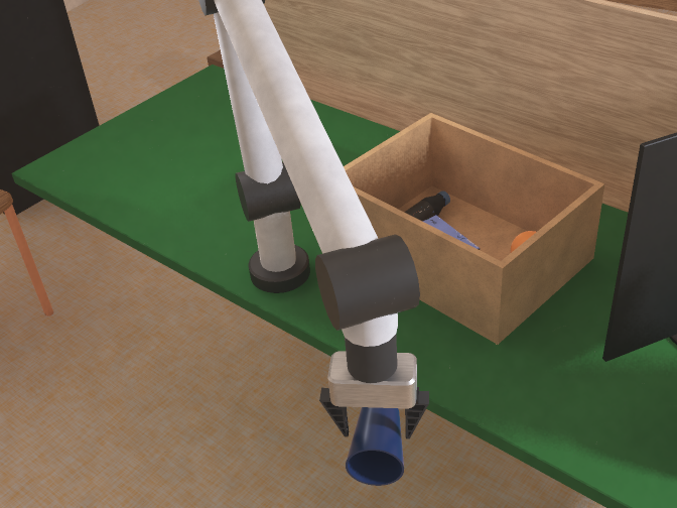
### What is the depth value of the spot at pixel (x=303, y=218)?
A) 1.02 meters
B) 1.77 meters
B)

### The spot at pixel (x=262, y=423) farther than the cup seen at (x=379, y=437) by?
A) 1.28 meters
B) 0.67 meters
A)

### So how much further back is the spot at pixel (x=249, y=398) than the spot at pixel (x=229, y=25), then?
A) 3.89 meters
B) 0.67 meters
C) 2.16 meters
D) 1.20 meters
D)

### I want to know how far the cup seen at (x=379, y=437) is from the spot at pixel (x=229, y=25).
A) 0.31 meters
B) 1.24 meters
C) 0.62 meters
C)

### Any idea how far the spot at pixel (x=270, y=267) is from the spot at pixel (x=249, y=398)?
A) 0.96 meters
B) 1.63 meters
A)

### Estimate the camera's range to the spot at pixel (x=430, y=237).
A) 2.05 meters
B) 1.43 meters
B)

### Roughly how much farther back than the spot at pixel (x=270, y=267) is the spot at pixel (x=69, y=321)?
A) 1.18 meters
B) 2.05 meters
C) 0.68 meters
A)

